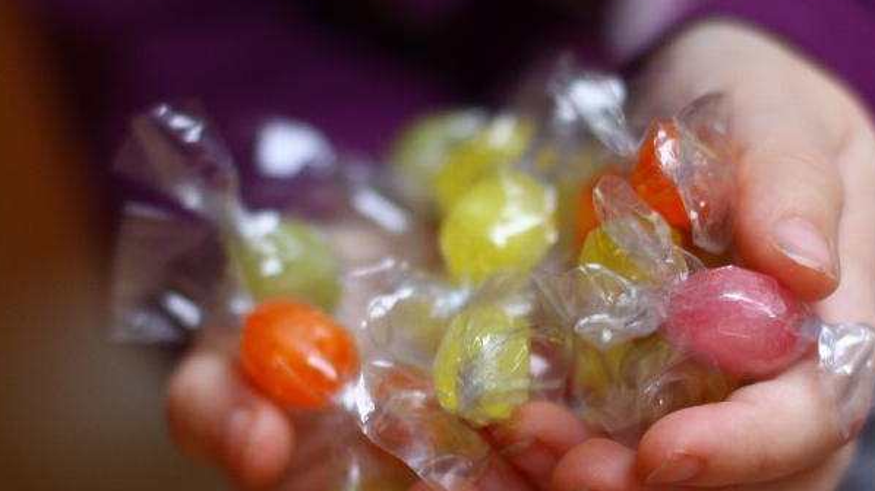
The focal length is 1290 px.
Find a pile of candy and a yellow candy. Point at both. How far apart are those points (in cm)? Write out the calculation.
Pile of candy: at (466, 333), depth ≈ 19.0 cm
Yellow candy: at (485, 364), depth ≈ 18.5 cm
Offset across the image ≈ 0.5 cm
Depth offset = 19.0 − 18.5 = 0.5 cm
Total distance = √(offset across the image² + depth offset²) = √(0.5² + 0.5²) = 0.7 cm
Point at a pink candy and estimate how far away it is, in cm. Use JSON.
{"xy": [741, 320], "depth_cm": 17.4}
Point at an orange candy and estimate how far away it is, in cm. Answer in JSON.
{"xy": [296, 352], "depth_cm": 20.1}
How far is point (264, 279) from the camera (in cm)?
21.9
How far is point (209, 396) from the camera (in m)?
0.213
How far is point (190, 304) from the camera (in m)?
0.230
